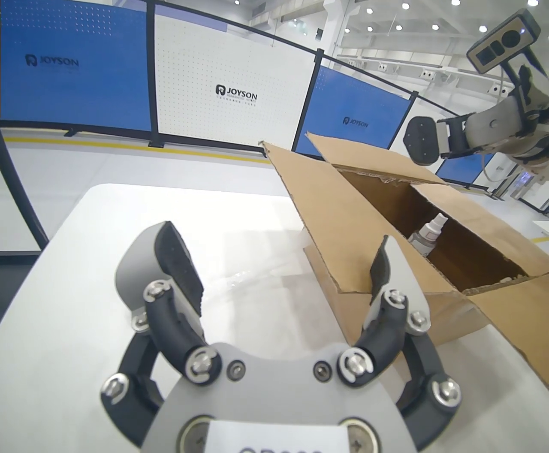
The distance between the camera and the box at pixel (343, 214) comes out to 0.190 m.
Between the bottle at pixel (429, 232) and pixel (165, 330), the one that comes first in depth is pixel (165, 330).
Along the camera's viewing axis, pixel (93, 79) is 1.531 m out.
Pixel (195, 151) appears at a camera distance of 2.141 m.
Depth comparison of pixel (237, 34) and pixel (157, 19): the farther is pixel (237, 34).
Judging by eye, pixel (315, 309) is 0.298 m from the camera.
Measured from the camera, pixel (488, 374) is 0.271 m away.
